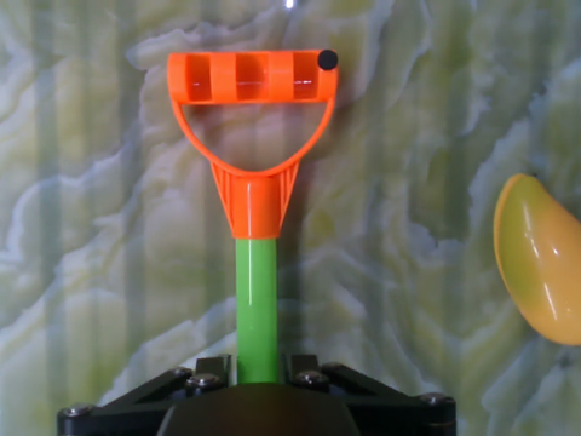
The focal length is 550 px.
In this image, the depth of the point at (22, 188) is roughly 261 mm.
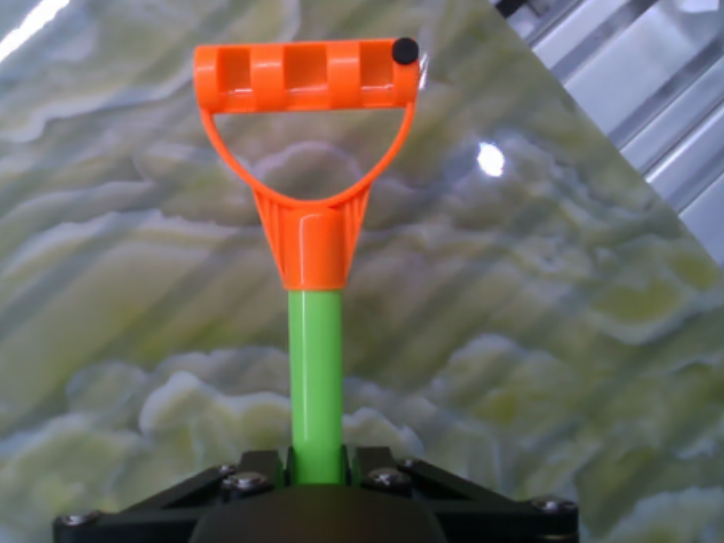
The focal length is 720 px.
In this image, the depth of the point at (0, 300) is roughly 305 mm.
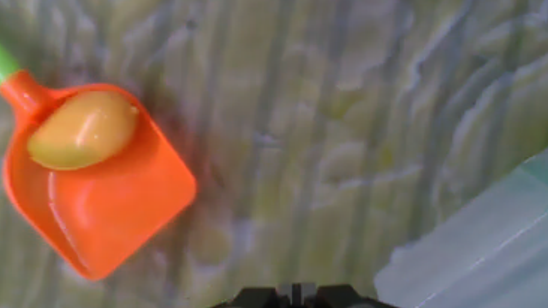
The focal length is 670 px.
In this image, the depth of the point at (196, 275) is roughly 482 mm.
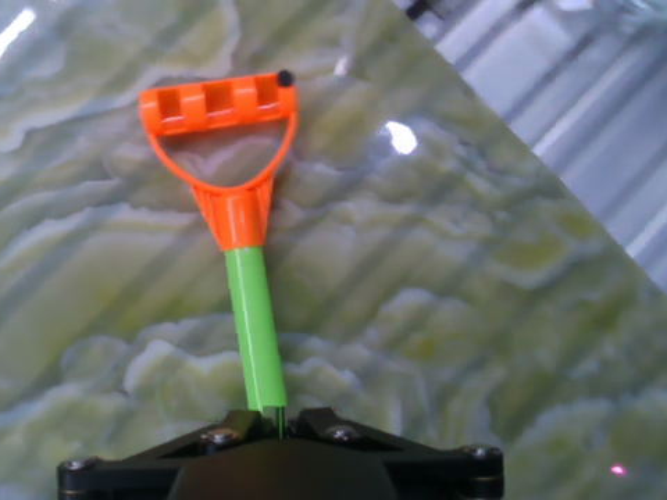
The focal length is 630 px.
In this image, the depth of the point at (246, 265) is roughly 304 mm.
